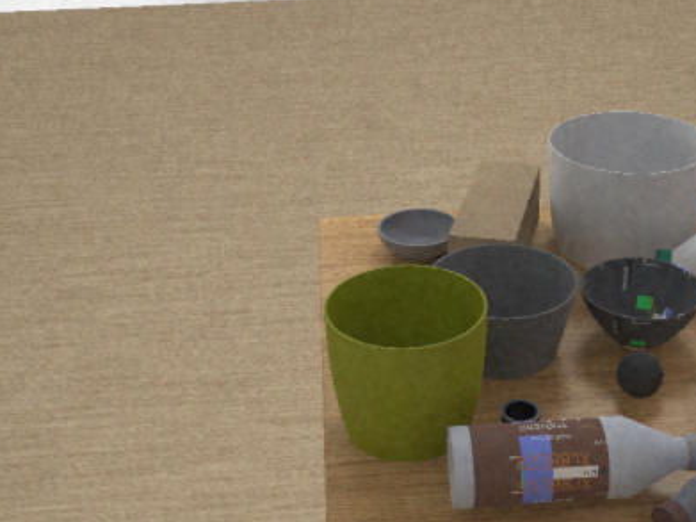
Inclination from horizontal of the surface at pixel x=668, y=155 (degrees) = 87
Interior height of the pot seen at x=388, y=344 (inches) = 5
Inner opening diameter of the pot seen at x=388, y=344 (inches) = 5
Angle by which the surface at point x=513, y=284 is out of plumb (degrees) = 14
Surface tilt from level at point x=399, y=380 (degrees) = 87
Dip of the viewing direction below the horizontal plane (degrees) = 29
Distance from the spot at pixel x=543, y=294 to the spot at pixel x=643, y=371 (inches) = 6
